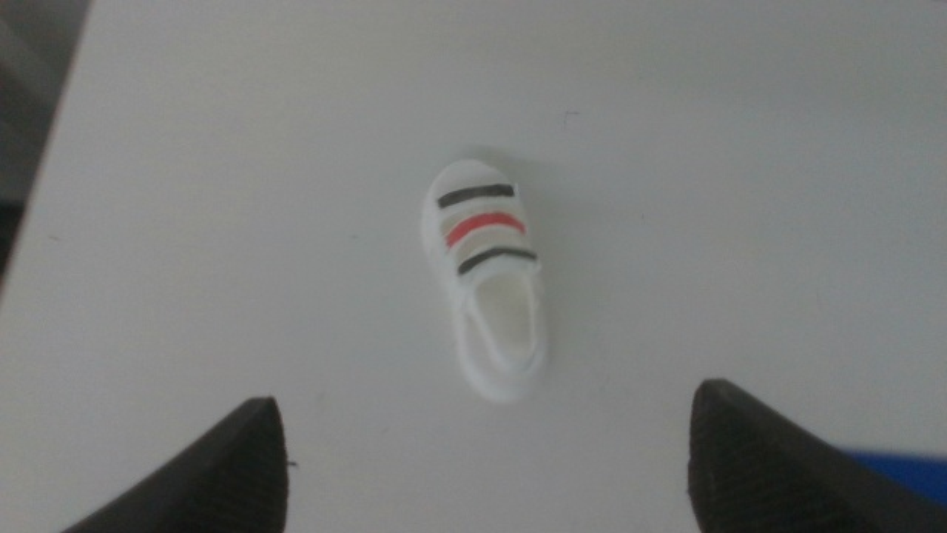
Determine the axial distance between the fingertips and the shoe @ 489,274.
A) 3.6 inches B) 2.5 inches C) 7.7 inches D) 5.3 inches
C) 7.7 inches
